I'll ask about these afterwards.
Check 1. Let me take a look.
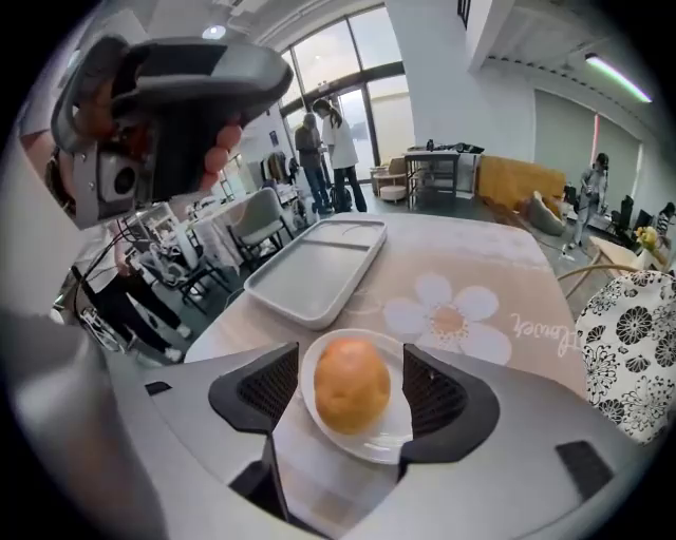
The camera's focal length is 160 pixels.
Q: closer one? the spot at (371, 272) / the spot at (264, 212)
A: The spot at (371, 272), it seems.
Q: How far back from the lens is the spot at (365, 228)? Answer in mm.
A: Approximately 405 mm.
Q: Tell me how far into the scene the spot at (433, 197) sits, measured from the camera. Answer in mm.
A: It's about 2167 mm away.
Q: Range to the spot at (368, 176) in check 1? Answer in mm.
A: 3528 mm, roughly.
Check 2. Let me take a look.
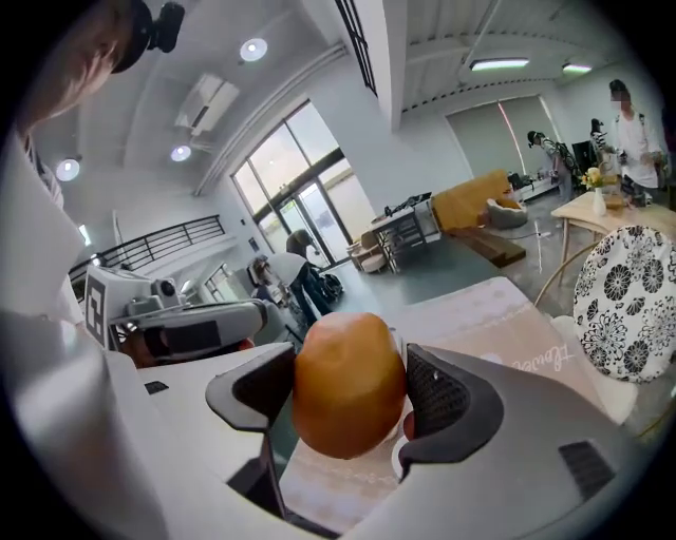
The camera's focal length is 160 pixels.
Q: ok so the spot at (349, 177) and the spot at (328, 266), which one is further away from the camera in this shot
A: The spot at (328, 266) is more distant.
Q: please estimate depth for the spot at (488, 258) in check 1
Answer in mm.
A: Looks like 249 mm.
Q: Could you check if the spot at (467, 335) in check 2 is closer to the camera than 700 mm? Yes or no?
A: Yes.
